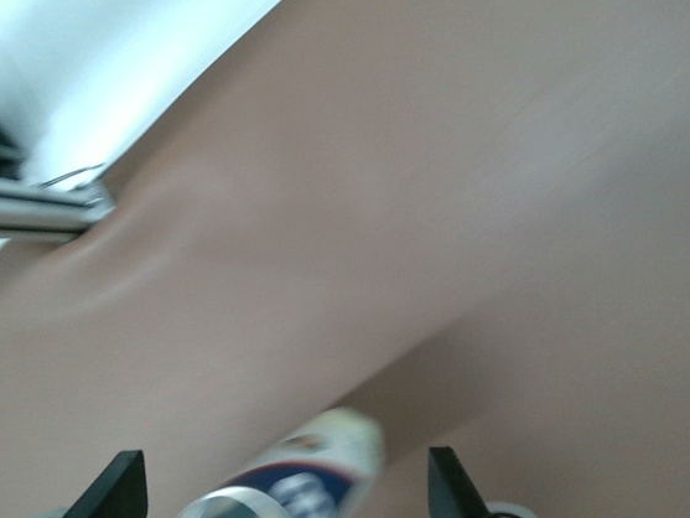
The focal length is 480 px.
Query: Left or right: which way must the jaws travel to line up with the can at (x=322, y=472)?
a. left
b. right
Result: b. right
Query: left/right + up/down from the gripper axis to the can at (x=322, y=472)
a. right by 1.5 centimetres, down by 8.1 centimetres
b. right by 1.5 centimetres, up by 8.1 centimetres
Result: a. right by 1.5 centimetres, down by 8.1 centimetres
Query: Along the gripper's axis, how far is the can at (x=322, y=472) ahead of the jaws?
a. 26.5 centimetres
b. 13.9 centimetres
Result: b. 13.9 centimetres
